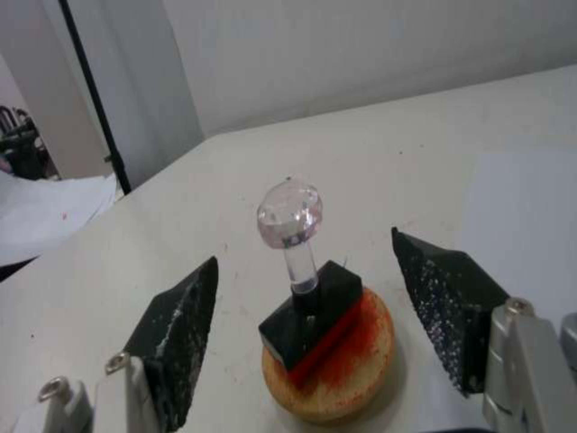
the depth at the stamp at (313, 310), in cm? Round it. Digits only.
14

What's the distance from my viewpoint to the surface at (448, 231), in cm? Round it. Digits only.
21

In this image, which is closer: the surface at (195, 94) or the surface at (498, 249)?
surface at (498, 249)

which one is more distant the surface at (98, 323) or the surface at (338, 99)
surface at (338, 99)

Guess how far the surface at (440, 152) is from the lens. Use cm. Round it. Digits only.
29

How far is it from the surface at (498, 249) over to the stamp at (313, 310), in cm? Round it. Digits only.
13

